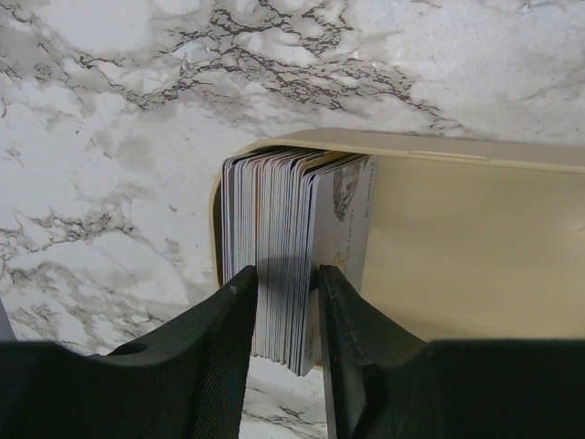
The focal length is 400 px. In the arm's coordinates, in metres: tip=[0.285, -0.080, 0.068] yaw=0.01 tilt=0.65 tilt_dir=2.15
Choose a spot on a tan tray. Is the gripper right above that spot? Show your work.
Tan tray: at (538, 229)
Going straight down, the gripper lands at: (287, 273)
Error right in the picture ≈ 0.089 m
Error up in the picture ≈ 0.011 m
Picture right, in the arm's axes = (cos(yaw), sin(yaw)) = (cos(0.01), sin(0.01)) = (1.000, 0.010)
Picture up, in the arm's axes = (-sin(yaw), cos(yaw)) = (-0.010, 1.000)
Move = error right × picture right + error up × picture up = 0.089 × (1.000, 0.010) + 0.011 × (-0.010, 1.000) = (0.089, 0.012) m
New position = tip + move = (0.285, -0.080) + (0.089, 0.012) = (0.374, -0.068) m
Distance to move = √(0.089² + 0.012²) = 0.090 m
Lined up (within 0.02 m)? 0.090 ≥ 0.02, so no
